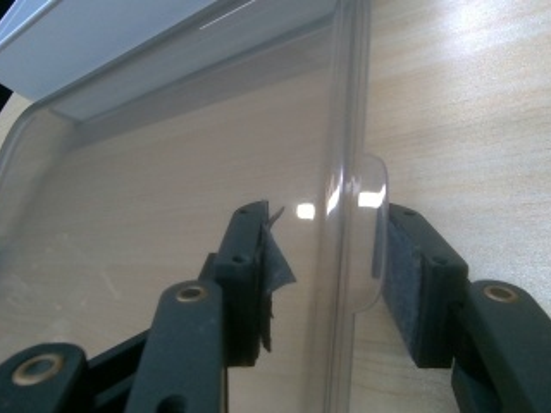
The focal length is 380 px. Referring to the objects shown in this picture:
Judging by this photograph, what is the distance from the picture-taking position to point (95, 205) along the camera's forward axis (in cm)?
25.1

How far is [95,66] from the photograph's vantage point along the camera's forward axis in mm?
260

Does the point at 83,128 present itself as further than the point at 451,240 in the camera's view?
Yes

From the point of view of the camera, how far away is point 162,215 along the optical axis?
205mm

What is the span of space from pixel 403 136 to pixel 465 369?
0.306 ft

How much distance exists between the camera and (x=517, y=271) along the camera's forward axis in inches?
3.93

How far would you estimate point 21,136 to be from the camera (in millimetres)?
393

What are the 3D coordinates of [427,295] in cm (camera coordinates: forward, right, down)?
(7.1, 2.9, 1.7)

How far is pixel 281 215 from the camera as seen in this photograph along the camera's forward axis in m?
0.156

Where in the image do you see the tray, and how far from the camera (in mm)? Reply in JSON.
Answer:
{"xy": [97, 43], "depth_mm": 243}

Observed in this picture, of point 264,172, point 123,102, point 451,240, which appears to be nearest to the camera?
point 451,240

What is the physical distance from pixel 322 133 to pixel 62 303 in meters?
0.179

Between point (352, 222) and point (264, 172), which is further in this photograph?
point (264, 172)

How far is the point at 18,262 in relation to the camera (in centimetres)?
27.7

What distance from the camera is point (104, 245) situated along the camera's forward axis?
0.738ft

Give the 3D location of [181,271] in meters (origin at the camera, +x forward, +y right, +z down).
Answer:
(0.179, -0.044, 0.031)

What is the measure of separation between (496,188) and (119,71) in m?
0.249

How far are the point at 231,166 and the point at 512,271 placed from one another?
130 mm
